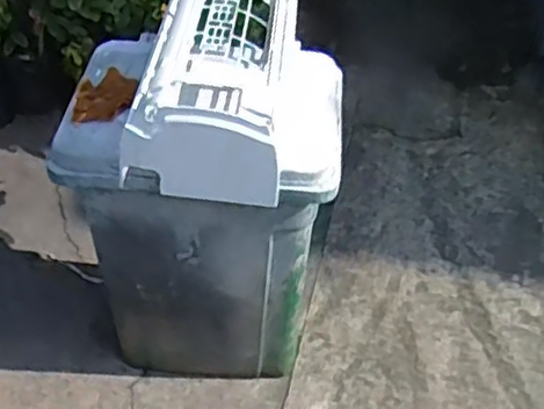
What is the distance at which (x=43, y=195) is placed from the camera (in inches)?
84.11

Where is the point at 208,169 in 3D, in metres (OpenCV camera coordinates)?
(-0.095, -0.053, 1.116)

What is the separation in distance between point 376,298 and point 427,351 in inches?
7.65

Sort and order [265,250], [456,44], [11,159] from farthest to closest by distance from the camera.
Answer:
1. [456,44]
2. [11,159]
3. [265,250]

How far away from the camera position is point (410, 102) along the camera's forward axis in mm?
2510

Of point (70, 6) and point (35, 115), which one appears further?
point (35, 115)

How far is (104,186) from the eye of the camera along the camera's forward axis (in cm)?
132.3

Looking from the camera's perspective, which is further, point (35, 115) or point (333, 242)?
point (35, 115)

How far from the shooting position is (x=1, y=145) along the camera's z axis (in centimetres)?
238.6

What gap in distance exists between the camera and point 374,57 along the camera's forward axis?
9.070ft

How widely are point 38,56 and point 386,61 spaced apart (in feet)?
4.022

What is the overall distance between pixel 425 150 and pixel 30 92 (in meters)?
1.257

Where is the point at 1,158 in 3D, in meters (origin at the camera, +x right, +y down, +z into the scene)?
(-0.827, -0.140, 2.288)

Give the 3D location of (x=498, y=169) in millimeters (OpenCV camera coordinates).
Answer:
(678, -106, 2253)

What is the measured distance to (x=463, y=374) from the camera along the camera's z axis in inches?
68.24

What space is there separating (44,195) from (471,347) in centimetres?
123.2

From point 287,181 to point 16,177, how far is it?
1199 millimetres

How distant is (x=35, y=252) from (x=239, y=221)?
0.853m

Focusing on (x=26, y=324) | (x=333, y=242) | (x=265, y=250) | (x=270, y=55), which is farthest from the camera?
(x=333, y=242)

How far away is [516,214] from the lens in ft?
6.915

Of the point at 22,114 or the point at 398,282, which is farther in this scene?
the point at 22,114

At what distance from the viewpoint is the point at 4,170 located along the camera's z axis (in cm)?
222.9

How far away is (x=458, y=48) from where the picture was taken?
104.10 inches
